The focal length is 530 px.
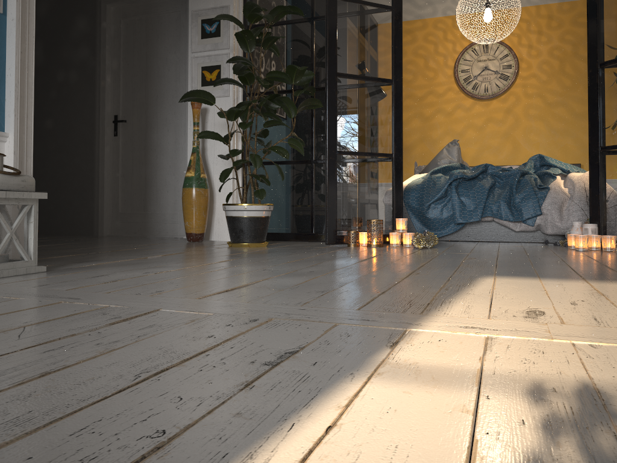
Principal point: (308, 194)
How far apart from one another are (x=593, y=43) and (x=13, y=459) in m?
3.95

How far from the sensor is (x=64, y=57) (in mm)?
5287

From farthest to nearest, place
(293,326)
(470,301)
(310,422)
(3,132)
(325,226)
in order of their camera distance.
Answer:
(325,226) → (3,132) → (470,301) → (293,326) → (310,422)

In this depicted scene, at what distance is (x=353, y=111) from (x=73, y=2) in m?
3.28

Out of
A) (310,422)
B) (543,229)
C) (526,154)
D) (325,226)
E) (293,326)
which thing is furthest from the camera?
(526,154)

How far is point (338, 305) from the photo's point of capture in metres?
1.41

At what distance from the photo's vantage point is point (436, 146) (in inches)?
257

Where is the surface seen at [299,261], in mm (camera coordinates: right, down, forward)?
(-46, 327, 2608)

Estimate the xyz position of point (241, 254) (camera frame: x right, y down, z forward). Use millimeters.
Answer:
(-380, 340, 3042)

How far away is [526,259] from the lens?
2.75 meters

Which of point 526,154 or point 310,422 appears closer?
point 310,422

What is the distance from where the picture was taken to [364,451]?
1.85 feet

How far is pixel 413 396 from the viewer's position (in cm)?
73

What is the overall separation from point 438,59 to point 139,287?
18.4 ft

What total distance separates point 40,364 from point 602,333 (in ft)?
3.49

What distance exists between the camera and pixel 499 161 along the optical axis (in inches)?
247

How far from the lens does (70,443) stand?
0.58 m

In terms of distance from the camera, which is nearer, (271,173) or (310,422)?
(310,422)

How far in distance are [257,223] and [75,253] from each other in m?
1.14

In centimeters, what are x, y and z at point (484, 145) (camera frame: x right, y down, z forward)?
(209, -59, 634)

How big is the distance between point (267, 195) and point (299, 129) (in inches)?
23.5

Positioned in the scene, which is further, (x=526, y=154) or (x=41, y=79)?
(x=526, y=154)

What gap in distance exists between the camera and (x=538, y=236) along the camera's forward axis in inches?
162
